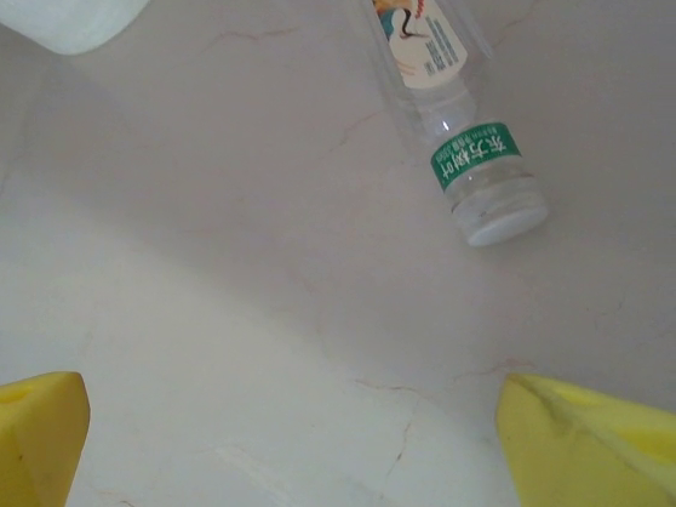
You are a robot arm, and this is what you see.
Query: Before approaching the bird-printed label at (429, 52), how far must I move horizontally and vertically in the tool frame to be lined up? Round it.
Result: 7 cm to the right, 4 cm up
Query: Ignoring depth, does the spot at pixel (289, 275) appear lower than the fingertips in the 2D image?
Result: no
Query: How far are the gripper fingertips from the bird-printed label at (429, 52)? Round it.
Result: 20 cm
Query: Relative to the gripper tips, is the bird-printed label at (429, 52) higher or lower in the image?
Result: higher
